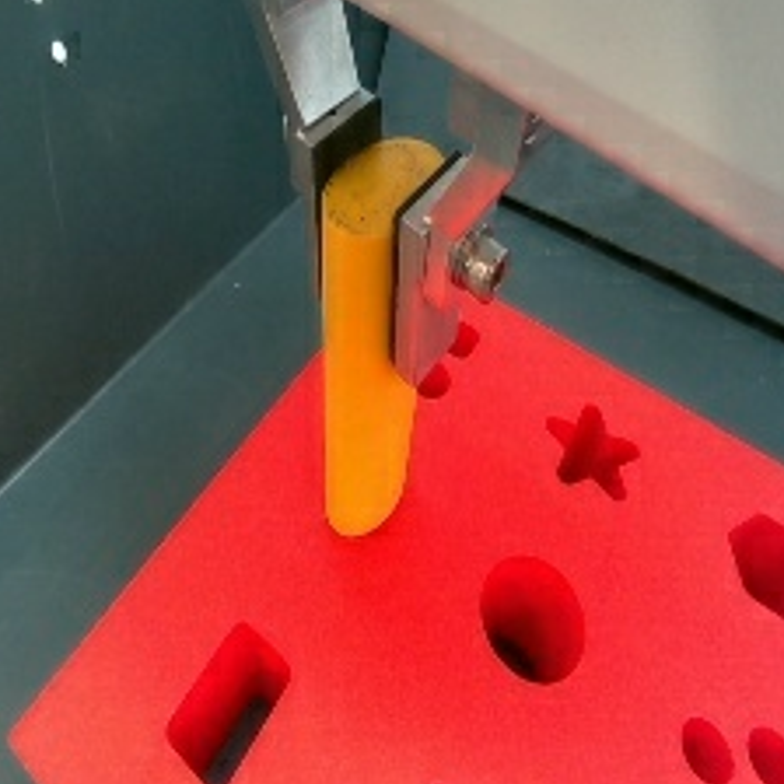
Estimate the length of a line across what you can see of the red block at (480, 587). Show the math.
Real size ≈ 24.6 cm
Endpoints: (131, 587), (775, 587)
Size in pixels = 775 - 131 = 644 px
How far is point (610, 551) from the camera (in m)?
0.198
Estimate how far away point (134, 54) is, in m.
0.276
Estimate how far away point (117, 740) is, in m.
0.161
